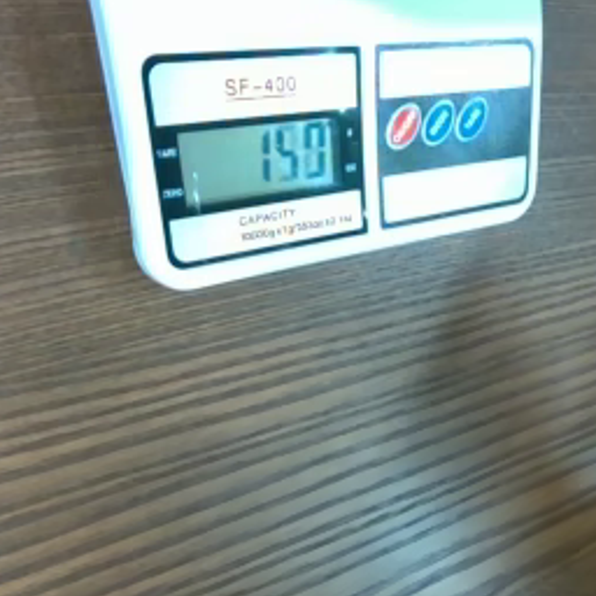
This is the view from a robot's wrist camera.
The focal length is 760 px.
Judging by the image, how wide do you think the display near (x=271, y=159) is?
Roughly 1.9 centimetres.
